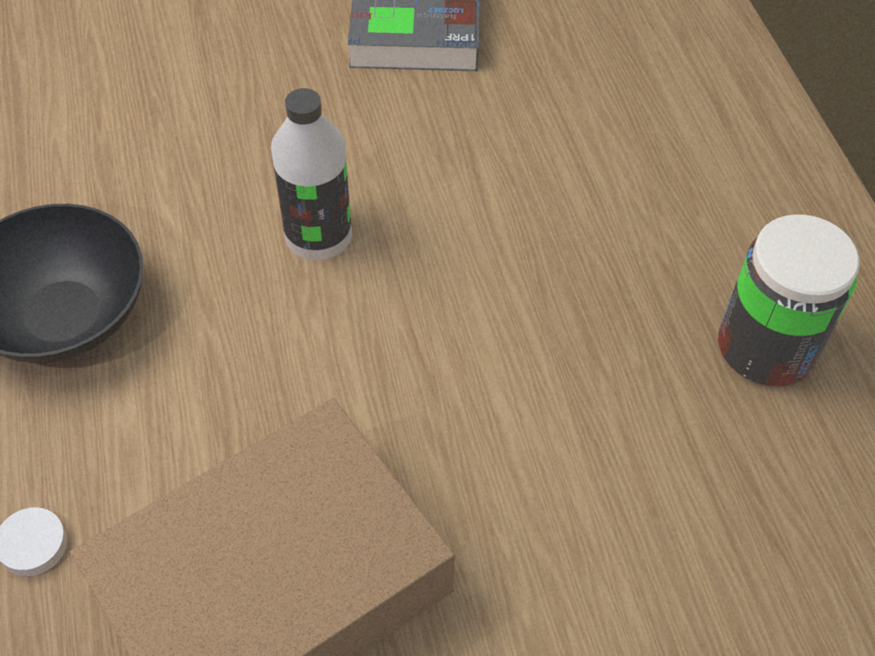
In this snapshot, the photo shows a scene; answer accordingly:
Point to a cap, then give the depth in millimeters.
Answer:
[31,541], 921 millimeters

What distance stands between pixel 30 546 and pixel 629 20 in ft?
2.73

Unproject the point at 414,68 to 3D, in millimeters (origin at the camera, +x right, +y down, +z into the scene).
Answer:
(-25, -278, 1249)

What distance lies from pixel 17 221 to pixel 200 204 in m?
0.17

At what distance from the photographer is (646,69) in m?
1.25

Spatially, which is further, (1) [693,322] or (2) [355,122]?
(2) [355,122]

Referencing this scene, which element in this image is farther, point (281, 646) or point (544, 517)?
point (544, 517)

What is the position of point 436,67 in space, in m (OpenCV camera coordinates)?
(-0.001, -0.279, 1.249)

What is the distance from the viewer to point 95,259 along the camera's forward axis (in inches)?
42.53

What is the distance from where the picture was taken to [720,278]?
1094 mm

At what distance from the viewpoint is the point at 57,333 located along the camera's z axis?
104.6 cm

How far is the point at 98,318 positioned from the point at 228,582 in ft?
1.07

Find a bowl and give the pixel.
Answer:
[64, 280]

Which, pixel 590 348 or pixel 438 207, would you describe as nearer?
pixel 590 348

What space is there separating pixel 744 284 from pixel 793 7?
1.94 meters

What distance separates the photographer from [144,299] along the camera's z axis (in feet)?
3.52

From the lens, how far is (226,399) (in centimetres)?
101.3

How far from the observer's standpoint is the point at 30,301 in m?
1.06

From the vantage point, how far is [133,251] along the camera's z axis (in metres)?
1.05
